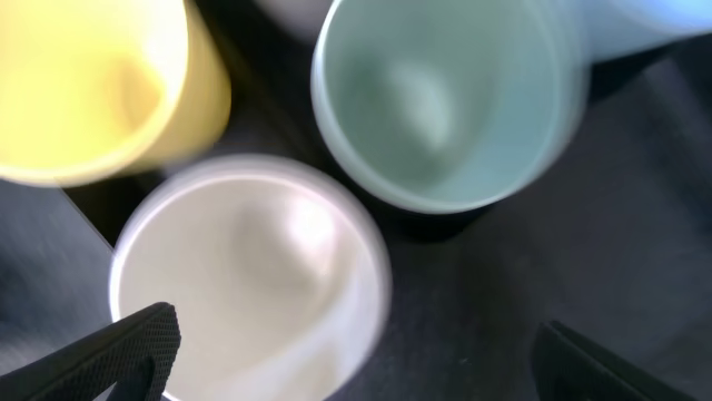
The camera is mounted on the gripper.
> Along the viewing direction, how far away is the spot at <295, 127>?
18.8 cm
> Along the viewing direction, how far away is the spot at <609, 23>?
12.9 cm
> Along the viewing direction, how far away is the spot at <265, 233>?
17.7 cm
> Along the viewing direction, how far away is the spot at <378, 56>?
17.6 cm
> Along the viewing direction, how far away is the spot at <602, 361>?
7.4 cm
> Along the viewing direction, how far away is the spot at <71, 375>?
6.3 cm
